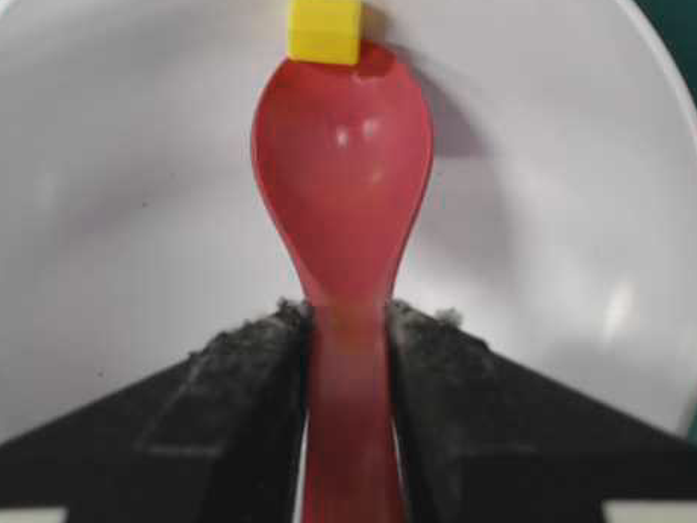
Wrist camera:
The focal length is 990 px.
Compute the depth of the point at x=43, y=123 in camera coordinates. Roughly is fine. 213 millimetres
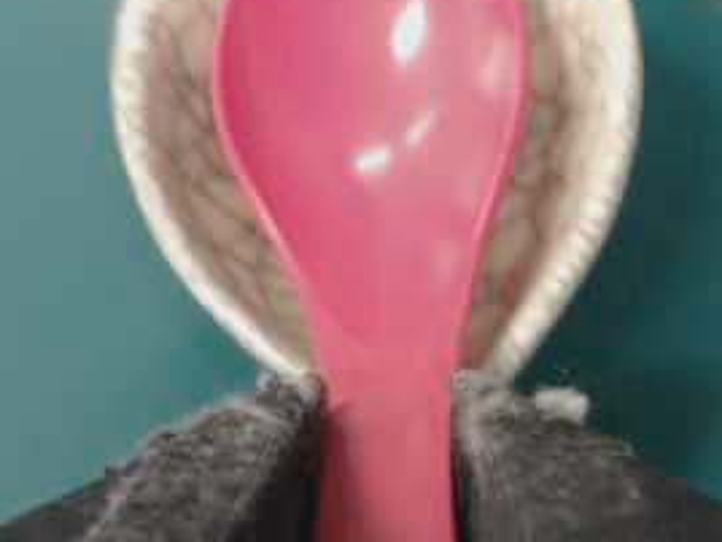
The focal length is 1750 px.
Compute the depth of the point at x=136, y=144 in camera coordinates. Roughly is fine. 214 millimetres
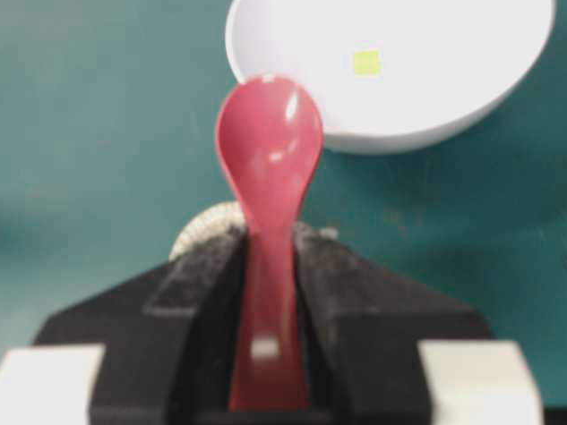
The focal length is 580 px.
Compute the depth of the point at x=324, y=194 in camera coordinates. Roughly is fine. 323 millimetres
